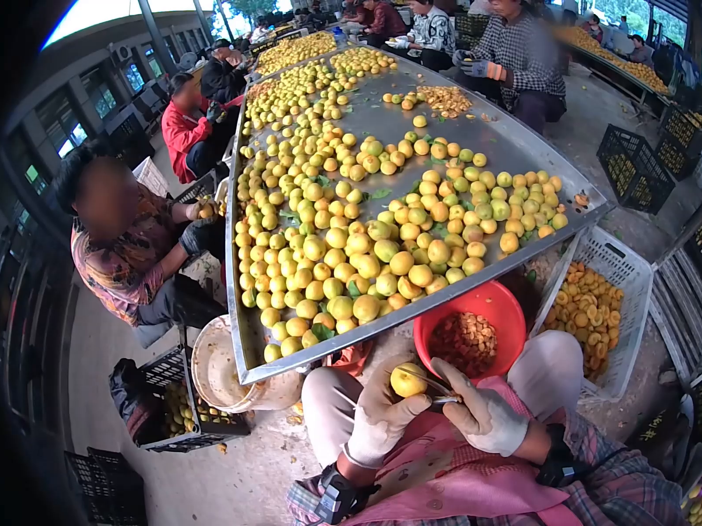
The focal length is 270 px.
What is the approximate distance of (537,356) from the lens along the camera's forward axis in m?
0.41

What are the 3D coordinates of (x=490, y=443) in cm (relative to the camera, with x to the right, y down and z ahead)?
(14.8, 20.5, 22.1)

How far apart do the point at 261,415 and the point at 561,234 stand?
1124 mm

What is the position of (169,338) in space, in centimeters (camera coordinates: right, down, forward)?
(-95.6, 37.5, 112.4)

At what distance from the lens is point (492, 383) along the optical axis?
0.49m

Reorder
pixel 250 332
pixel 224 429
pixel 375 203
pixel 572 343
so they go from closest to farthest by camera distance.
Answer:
pixel 572 343
pixel 250 332
pixel 375 203
pixel 224 429

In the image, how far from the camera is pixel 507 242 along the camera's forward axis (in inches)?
20.28

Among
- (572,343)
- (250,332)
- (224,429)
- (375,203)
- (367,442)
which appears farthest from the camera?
(224,429)

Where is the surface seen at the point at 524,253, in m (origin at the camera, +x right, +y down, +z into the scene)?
(0.360, -0.021, 0.479)

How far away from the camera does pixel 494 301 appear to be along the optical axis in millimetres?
702

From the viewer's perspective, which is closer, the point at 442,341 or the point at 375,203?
the point at 375,203

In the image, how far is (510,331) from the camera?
0.64 m

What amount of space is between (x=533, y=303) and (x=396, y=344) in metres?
0.56

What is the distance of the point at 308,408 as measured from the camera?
476 millimetres

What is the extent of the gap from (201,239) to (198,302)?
0.20 m

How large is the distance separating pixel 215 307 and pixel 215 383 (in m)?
0.25

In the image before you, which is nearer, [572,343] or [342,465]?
[342,465]

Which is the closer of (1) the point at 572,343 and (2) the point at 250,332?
(1) the point at 572,343

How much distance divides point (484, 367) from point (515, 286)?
36.0cm

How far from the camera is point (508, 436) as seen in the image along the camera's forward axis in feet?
0.72

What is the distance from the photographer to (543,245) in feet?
1.57

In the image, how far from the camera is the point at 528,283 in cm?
86.7

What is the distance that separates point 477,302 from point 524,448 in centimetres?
64.7
